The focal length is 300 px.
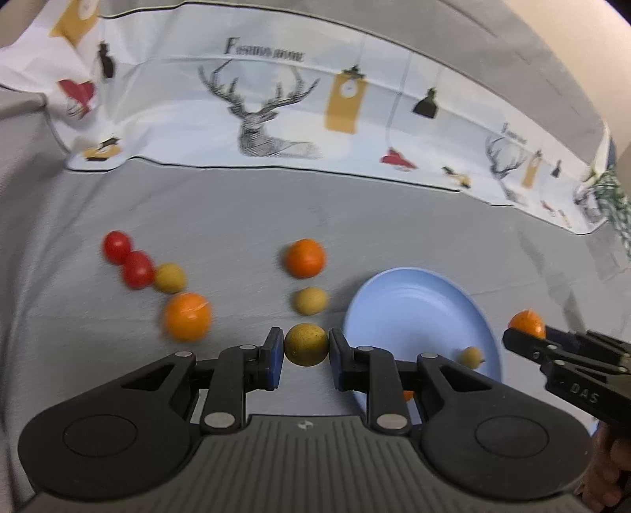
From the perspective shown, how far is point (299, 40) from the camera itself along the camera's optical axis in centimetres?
37.0

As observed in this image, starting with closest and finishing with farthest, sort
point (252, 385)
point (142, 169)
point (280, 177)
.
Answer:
point (252, 385) → point (142, 169) → point (280, 177)

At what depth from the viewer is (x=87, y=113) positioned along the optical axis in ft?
0.882

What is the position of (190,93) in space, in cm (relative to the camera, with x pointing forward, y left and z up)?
(38.5, 18.8, 27.4)

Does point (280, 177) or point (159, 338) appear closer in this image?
point (159, 338)

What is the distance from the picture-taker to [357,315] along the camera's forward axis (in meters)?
0.275

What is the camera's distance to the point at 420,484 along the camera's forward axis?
0.132 ft

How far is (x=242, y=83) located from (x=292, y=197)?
23.0 cm

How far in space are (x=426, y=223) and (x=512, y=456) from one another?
415 mm

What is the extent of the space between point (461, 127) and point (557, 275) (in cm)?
38.2

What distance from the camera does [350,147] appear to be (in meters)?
0.477

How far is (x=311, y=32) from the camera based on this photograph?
36.3cm

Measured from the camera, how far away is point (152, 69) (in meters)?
0.329

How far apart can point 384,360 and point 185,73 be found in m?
0.474

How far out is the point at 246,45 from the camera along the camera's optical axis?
1.162 feet

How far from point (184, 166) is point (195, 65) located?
0.182 m

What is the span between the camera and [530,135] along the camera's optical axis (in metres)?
0.574

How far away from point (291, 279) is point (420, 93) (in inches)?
17.94

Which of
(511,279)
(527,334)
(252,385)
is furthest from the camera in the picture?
(511,279)

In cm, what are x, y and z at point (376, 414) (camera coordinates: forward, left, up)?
(6.3, -1.7, -3.6)

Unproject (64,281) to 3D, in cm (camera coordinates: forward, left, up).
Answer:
(20.7, 23.1, -1.6)

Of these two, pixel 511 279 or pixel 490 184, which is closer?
pixel 511 279

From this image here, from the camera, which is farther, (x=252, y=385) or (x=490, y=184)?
(x=490, y=184)
